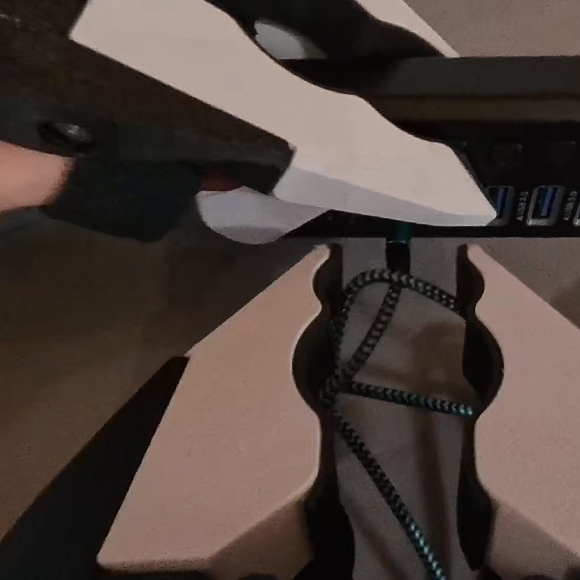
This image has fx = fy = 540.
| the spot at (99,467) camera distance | 0.082 m. |
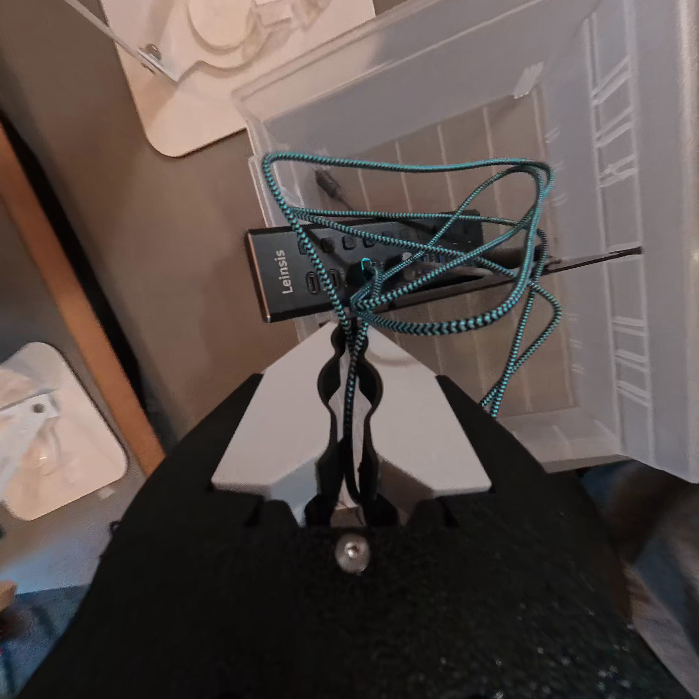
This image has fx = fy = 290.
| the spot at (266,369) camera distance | 0.097 m. |
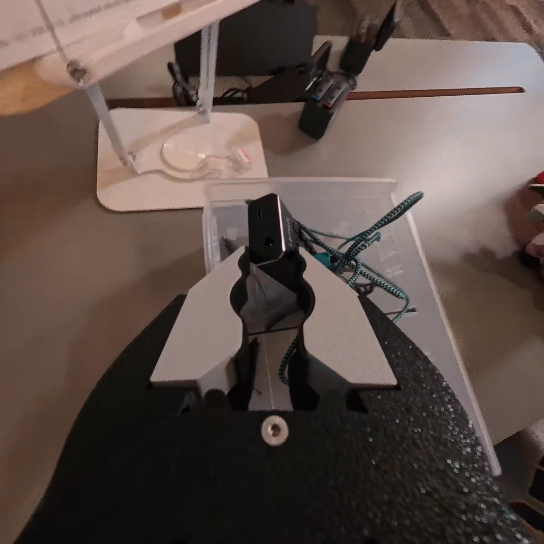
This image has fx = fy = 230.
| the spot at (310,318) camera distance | 0.083 m. |
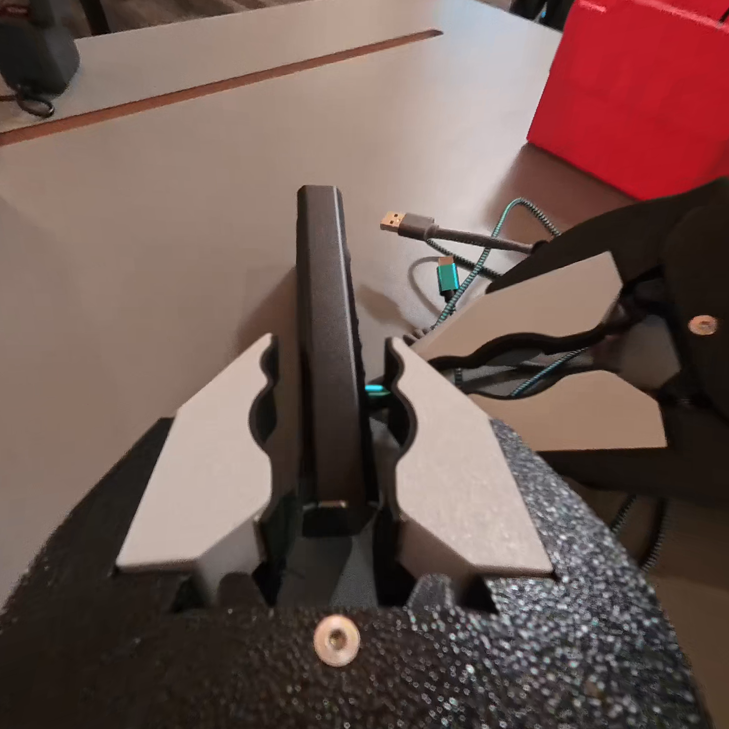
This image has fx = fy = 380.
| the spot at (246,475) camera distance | 0.075 m. |
